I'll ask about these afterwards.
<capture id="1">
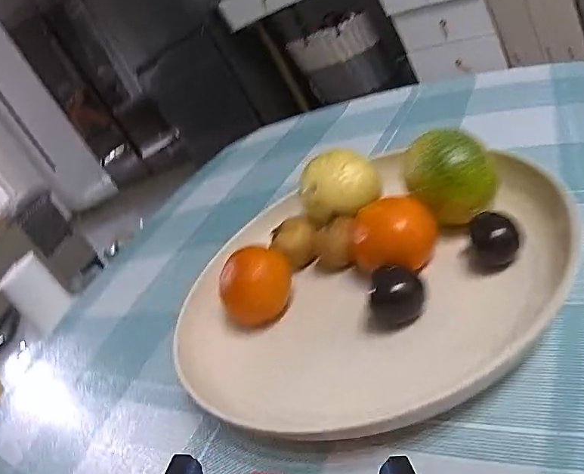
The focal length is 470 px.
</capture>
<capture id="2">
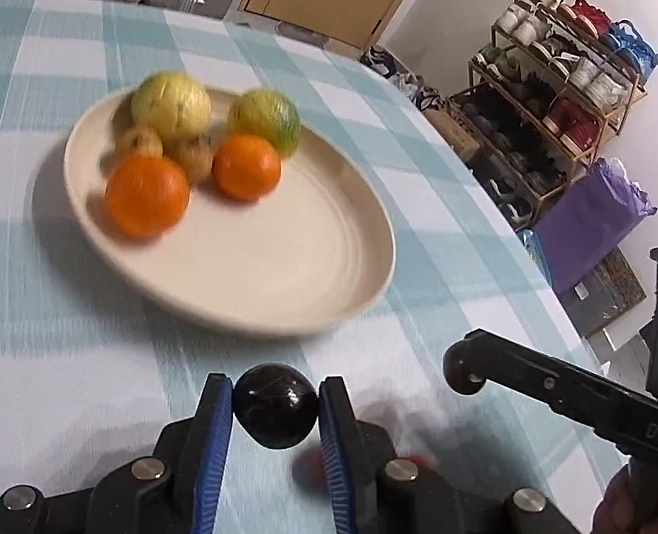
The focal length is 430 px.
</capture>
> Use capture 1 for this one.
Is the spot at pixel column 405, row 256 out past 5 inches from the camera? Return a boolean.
True
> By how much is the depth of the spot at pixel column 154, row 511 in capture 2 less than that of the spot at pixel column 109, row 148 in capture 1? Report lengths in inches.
112.3 inches.
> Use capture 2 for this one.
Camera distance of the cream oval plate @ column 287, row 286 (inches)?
Around 9.8 inches.
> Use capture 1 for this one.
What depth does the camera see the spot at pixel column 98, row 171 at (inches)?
Around 122.3 inches.
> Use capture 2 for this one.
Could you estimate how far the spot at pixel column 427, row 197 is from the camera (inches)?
Around 17.1 inches.
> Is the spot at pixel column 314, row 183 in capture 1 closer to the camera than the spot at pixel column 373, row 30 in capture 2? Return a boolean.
True
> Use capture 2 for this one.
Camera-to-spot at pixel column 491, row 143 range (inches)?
Around 69.3 inches.
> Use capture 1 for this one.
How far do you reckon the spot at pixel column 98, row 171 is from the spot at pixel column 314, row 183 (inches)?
Around 125.9 inches.
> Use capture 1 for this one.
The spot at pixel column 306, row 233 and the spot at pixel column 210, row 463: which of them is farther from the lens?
The spot at pixel column 306, row 233.
